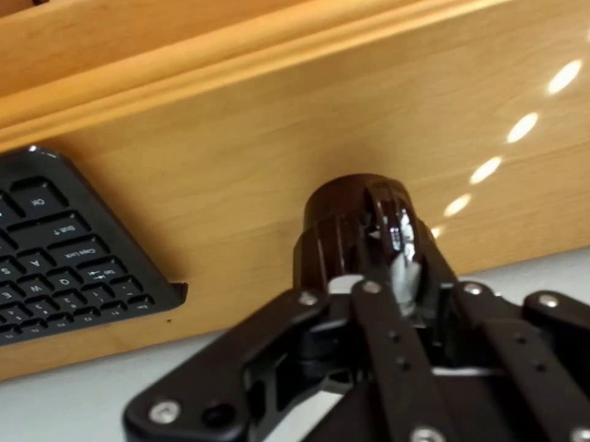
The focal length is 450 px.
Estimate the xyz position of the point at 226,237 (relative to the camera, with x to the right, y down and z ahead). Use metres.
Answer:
(-0.043, 0.011, 0.288)

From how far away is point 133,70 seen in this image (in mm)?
212

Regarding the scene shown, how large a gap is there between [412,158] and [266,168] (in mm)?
82

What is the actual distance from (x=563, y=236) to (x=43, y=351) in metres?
0.424

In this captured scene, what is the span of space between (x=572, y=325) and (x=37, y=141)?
0.231 m

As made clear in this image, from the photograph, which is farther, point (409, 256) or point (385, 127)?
point (385, 127)

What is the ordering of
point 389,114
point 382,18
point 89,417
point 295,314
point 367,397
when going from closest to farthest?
point 367,397 → point 295,314 → point 382,18 → point 389,114 → point 89,417

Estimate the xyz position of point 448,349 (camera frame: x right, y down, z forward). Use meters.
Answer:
(0.045, 0.037, 0.129)

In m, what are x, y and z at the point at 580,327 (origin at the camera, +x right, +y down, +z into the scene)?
(0.069, 0.026, 0.106)

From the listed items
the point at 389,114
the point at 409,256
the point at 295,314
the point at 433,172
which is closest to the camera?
the point at 295,314

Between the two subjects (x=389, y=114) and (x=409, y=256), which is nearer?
(x=409, y=256)

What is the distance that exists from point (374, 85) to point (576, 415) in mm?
172

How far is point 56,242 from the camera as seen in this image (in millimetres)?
251

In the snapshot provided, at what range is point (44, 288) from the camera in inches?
10.76

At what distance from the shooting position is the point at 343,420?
0.272ft

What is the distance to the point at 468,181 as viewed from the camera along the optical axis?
0.272m

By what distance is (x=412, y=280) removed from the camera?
0.153 m

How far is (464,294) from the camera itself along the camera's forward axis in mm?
122

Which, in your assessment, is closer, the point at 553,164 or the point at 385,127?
the point at 385,127

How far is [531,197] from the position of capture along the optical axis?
29.0cm

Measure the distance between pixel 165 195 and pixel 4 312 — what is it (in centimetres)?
13.4

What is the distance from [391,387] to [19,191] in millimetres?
211

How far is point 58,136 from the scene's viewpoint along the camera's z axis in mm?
219
